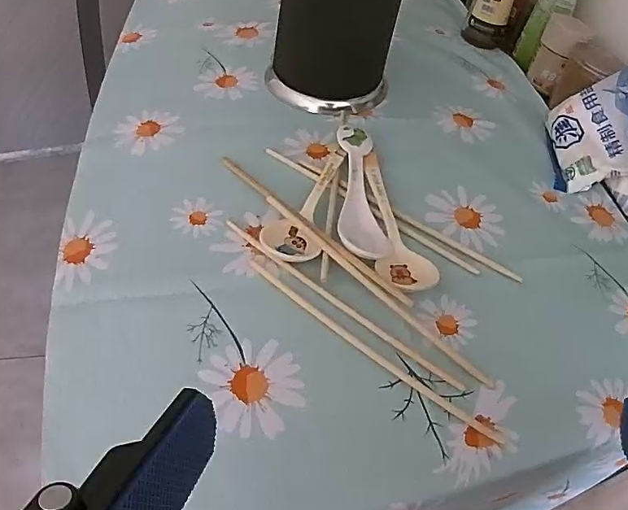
### How much distance separates the camera from the spot at <188, 301>? Use mm.
308 mm

### Is it the spot at <516, 139> or the blue-white bag at <625, 118> that's farther from the camera?
The spot at <516, 139>

### How far are the spot at <528, 102> and the daisy tablecloth at <152, 232> from each other? Use mm.
407 mm

### Is it the tall black utensil holder at <336, 11> or the spot at <433, 276> that's closer to the camera?
The spot at <433, 276>

### Is the daisy tablecloth at <152, 232> nearer the camera than the spot at <528, 102> is?
Yes

### For this image, determine the depth of the spot at <247, 276>. Use mm.
323 mm

### Is the spot at <516, 475> nearer the camera than the spot at <554, 248>, or is it the reverse?
The spot at <516, 475>

